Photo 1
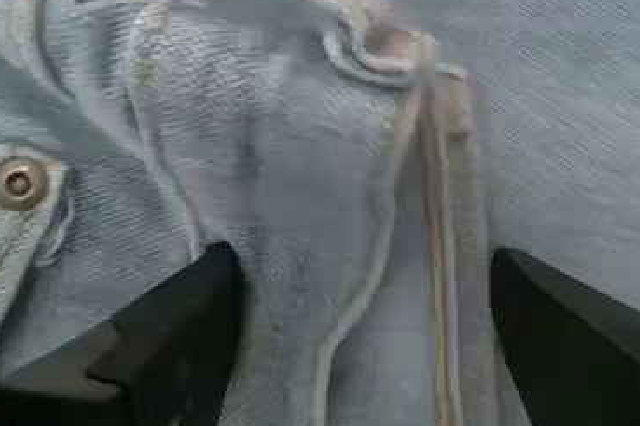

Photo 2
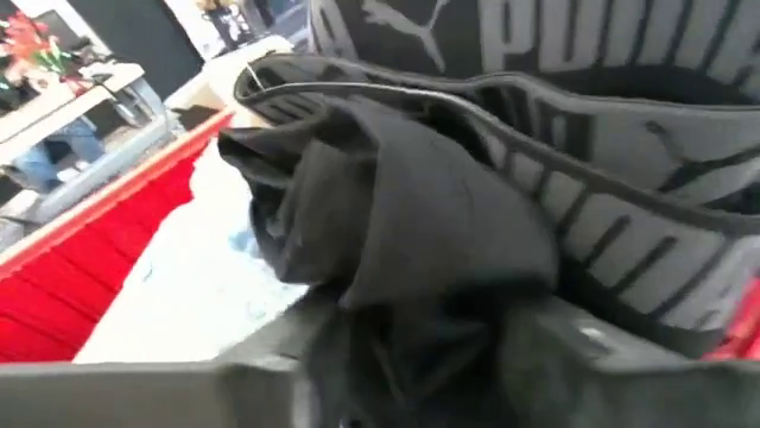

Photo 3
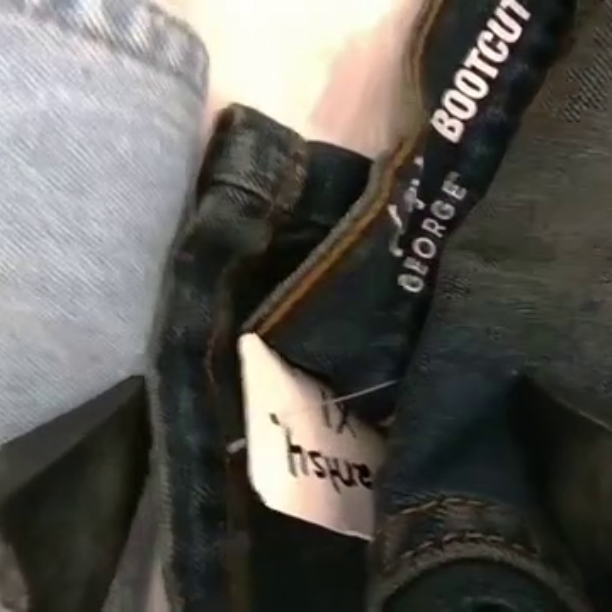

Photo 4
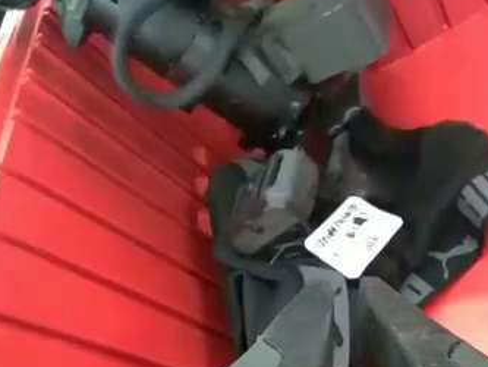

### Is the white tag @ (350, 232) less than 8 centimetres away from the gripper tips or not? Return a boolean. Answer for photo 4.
False

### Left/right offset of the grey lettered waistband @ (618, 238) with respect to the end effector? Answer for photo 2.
Right by 3.8 centimetres

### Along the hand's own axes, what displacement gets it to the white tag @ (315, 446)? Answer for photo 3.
Left by 0.4 centimetres / down by 1.3 centimetres / forward by 0.6 centimetres

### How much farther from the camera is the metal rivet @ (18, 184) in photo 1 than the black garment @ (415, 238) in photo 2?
3.1 centimetres

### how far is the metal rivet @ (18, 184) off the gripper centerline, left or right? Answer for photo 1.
Left by 6.9 centimetres

